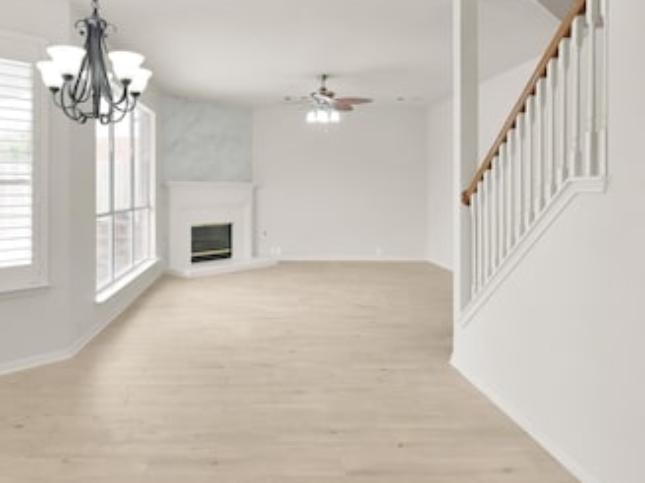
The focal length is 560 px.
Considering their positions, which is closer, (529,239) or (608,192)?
(608,192)

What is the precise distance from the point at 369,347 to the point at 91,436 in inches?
98.0

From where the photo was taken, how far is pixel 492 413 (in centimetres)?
353

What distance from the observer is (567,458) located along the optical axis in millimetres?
2889

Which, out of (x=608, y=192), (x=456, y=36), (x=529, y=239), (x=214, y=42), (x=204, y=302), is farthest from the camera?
(x=204, y=302)

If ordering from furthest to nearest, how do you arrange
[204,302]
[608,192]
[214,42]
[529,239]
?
[204,302]
[214,42]
[529,239]
[608,192]

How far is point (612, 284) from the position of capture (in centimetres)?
250

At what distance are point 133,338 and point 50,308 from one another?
0.99 m

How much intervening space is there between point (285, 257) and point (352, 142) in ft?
8.13

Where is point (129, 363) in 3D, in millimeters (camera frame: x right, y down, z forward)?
(-1500, 931, 4212)

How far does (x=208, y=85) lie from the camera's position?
7.83m

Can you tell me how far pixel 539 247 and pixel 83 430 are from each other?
267cm

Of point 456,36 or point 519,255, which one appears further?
point 456,36

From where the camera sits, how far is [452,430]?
325 cm

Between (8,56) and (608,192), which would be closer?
(608,192)

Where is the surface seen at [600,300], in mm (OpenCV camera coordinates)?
(1194, 247, 2588)

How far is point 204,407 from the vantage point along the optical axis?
11.3 feet

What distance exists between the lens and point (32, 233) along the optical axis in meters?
3.89

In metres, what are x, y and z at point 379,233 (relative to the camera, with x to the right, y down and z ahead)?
(1.02, -0.18, 10.59)

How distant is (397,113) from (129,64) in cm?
806

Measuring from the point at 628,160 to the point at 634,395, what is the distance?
3.08ft

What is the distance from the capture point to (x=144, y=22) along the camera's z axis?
15.4 ft

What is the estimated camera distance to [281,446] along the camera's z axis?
2.96m
